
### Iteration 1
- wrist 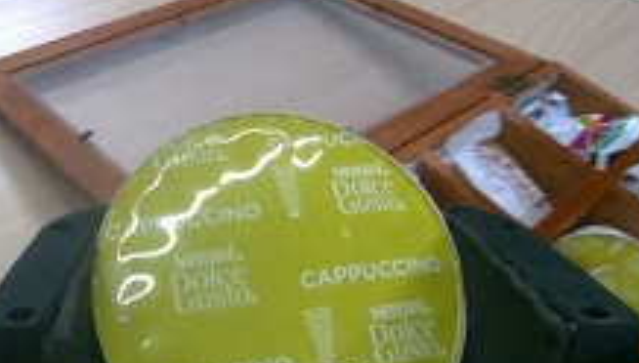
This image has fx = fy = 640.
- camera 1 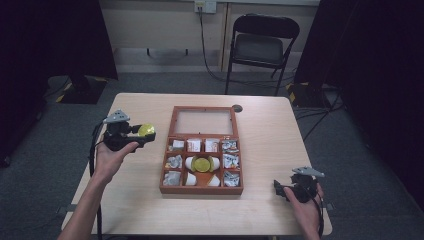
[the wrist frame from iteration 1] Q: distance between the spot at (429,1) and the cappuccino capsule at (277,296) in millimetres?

462 mm

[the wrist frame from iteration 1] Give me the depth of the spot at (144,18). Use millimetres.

382 mm


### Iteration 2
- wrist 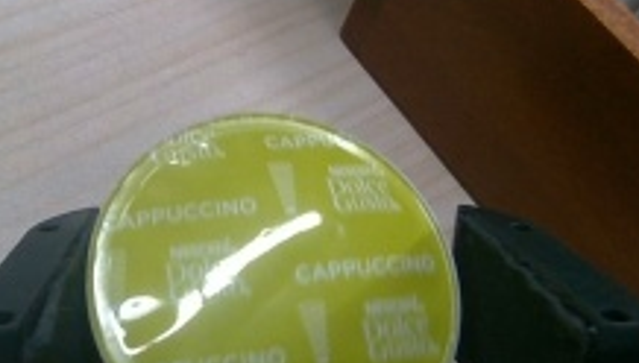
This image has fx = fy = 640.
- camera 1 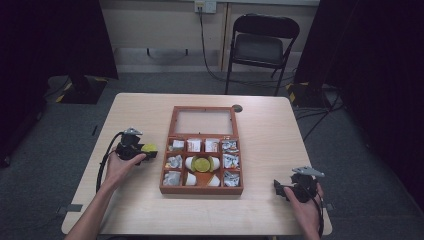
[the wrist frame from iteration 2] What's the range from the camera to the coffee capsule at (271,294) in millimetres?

78 mm

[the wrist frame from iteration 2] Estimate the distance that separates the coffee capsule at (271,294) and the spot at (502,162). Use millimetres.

75 mm

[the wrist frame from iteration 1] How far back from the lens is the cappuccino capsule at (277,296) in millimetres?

83 mm

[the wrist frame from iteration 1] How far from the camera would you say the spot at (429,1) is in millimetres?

510 mm

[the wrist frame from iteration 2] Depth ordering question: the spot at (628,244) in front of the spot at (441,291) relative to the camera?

No

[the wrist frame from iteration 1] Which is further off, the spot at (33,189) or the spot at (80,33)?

The spot at (80,33)

